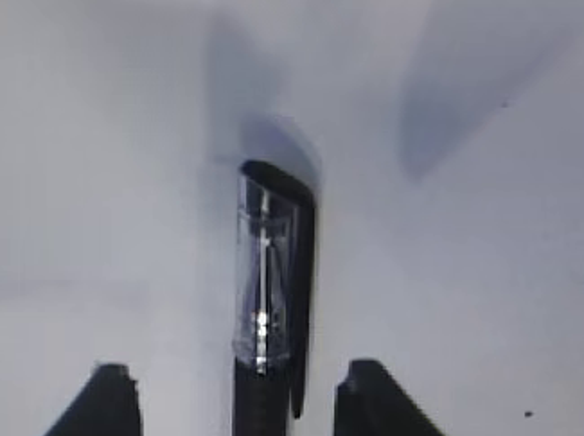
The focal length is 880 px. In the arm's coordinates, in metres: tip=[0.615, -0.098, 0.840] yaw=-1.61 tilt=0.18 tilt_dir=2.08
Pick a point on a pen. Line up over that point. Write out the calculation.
Pen: pixel (268, 327)
Going straight down, the gripper lands at: (257, 259)
Gap right in the image ≈ 0.003 m
Gap up in the image ≈ -0.013 m
Image right, in the arm's axes = (cos(yaw), sin(yaw)) = (cos(-1.61), sin(-1.61)) = (-0.039, -0.999)
Image up, in the arm's axes = (-sin(yaw), cos(yaw)) = (0.999, -0.039)
Move = gap right × image right + gap up × image up = 0.003 × (-0.039, -0.999) + (-0.013) × (0.999, -0.039) = (-0.013, -0.002) m
New position = tip + move = (0.615, -0.098) + (-0.013, -0.002) = (0.602, -0.100) m
Distance to move = √((-0.013)² + (-0.002)²) = 0.013 m
Lined up to begin with (within 0.02 m)? 0.013 < 0.02, so yes
